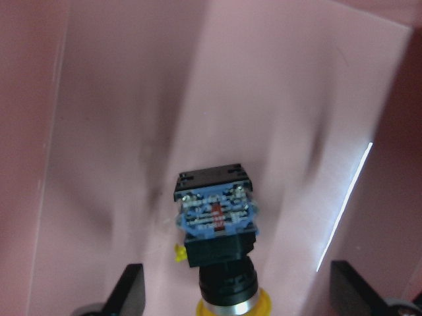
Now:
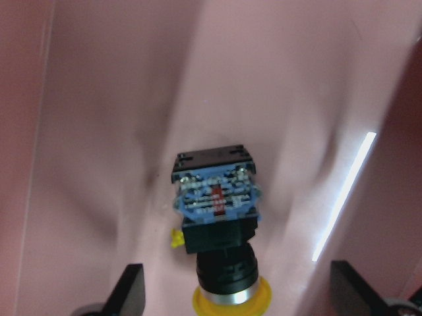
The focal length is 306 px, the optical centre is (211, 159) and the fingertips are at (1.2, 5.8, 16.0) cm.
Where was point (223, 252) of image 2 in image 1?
[223, 265]
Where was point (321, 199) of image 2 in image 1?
[316, 212]
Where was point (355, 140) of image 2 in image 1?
[346, 157]
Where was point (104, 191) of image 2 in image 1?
[110, 209]
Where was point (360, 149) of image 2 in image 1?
[353, 165]
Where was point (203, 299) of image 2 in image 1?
[206, 311]
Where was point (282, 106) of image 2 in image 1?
[275, 126]
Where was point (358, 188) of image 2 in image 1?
[354, 200]
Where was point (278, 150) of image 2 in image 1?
[272, 166]
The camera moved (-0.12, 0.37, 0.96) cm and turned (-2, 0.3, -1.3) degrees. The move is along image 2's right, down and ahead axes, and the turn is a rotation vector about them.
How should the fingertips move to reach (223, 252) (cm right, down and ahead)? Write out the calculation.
Same point in image 1: (223, 265)
Lens distortion: small
Corrected for the turn = (223, 265) rotated by (2, -0.3, 1.3) degrees = (219, 253)
Shift in x = 219 - 223 = -4 px, too small to triangulate
Estimated depth ≈ 13.1 cm
Right of the camera = (x - centre x) × depth / focal length = (223 - 211) × 13.1 / 306 = 0.5 cm
Down from the camera = (y - centre y) × depth / focal length = (252 - 159) × 13.1 / 306 = 4.0 cm
From the fingertips = (right, down, depth) - fingertips = (0.5, 4.0, 13.1) - (1.2, 5.8, 16.0) = (-0.7, -1.8, -2.9) cm
Between the fingers? no
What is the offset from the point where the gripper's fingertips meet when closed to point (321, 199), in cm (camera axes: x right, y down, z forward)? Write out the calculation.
Same point in image 1: (316, 212)
Lens distortion: small
Corrected for the turn = (316, 212) rotated by (2, -0.3, 1.3) degrees = (313, 203)
Shift in x = 313 - 321 = -8 px, too small to triangulate
Estimated depth ≈ 16.0 cm
Right of the camera = (x - centre x) × depth / focal length = (321 - 211) × 16.0 / 306 = 5.8 cm
Down from the camera = (y - centre y) × depth / focal length = (199 - 159) × 16.0 / 306 = 2.1 cm
From the fingertips = (right, down, depth) - fingertips = (5.8, 2.1, 16.0) - (1.2, 5.8, 16.0) = (4.6, -3.7, 0.0) cm
Between the fingers? no
